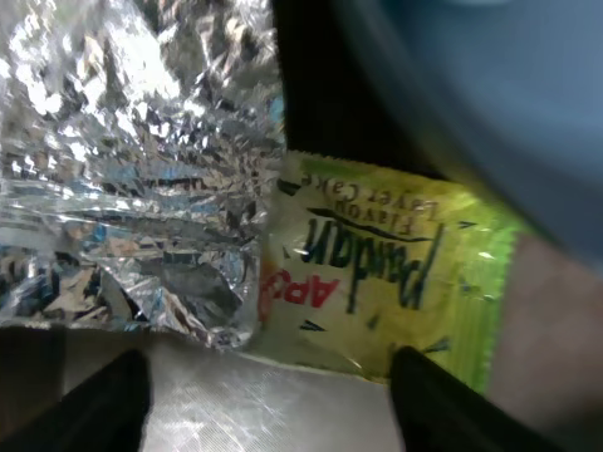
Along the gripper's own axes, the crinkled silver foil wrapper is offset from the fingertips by 0.03 m left, 0.06 m up and 0.00 m forward.
